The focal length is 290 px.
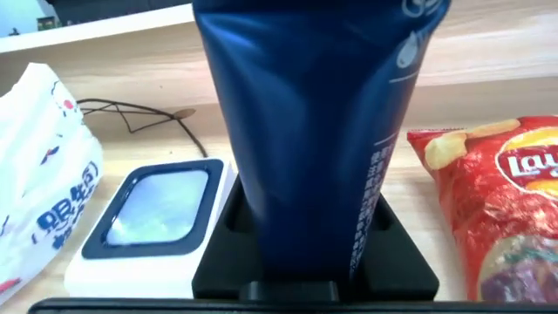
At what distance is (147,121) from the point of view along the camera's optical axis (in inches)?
20.60

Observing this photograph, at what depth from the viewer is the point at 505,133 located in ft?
0.670

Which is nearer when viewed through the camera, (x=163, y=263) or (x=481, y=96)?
(x=163, y=263)

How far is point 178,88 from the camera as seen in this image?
0.528 meters

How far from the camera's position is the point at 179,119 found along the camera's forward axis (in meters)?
0.501

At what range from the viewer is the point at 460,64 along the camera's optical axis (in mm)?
410

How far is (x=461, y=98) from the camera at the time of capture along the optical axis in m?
0.391

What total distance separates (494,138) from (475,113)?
0.180 meters

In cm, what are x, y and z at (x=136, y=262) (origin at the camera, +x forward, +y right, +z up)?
(16.7, -8.3, -6.2)

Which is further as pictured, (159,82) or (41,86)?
(159,82)

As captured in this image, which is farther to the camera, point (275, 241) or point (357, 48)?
point (275, 241)

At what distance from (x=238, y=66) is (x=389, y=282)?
57 mm

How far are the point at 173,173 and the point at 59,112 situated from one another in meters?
0.163

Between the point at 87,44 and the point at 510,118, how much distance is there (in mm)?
648

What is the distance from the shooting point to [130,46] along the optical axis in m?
0.492

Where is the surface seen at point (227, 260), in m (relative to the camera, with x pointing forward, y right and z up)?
(0.072, -0.013, -0.026)

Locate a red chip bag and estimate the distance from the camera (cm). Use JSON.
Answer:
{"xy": [500, 201], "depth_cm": 16.4}

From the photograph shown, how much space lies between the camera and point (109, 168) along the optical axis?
0.404 meters
